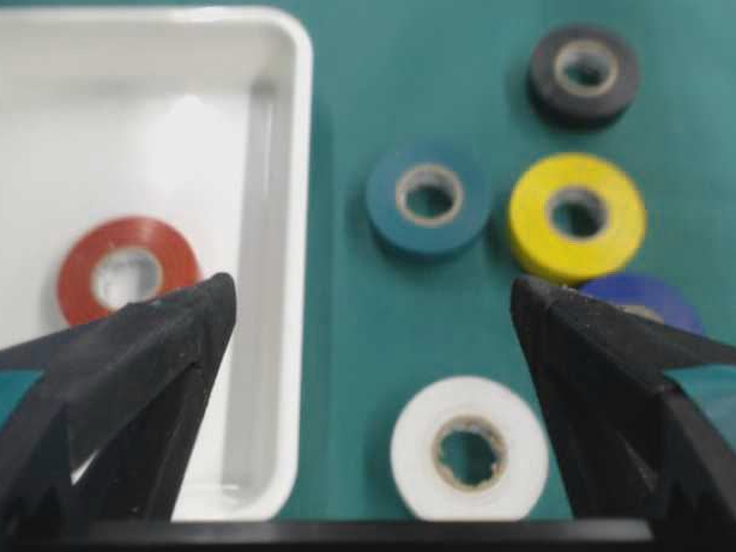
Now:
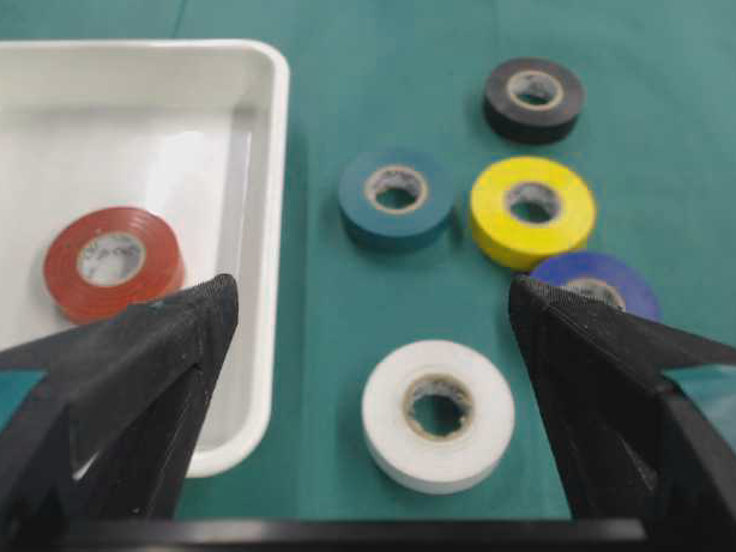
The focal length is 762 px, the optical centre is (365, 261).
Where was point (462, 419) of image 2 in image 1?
[493, 467]
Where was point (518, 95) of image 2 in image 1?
[566, 74]
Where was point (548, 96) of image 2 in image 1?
[600, 76]
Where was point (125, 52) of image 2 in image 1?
[131, 28]
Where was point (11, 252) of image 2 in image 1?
[22, 259]
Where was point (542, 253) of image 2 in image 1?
[586, 274]
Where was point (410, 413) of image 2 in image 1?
[440, 459]
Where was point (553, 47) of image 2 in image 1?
[608, 8]
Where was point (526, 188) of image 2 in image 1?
[571, 194]
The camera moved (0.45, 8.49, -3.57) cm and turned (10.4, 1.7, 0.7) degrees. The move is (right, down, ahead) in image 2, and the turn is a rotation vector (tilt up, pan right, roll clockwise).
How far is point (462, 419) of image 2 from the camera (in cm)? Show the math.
Match in image 1: (493, 467)
Lens distortion: small
With the camera's turn undone = (493, 467) rotated by (-10.4, -1.7, -0.7) degrees = (481, 622)
Shift in y = 622 − 419 = 203 px
Pixels from centre = 622 − 261 = 361 px
Depth = (focal length × move down − pixels from centre × move ahead) / shift = (762 × 8.49 − 361 × (-3.57)) / 203 = (6469.38 − (-1288.77)) / 203 = 7758.15 / 203 = 38.2 cm
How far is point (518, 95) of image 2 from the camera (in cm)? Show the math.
Match in image 1: (566, 74)
Lens distortion: small
With the camera's turn undone = (566, 74) rotated by (-10.4, -1.7, -0.7) degrees = (535, 215)
Shift in y = 215 − 95 = 120 px
Pixels from centre = 215 − 261 = -46 px
Depth = (focal length × move down − pixels from centre × move ahead) / shift = (762 × 8.49 − (-46) × (-3.57)) / 120 = (6469.38 − 164.22) / 120 = 6305.16 / 120 = 52.5 cm
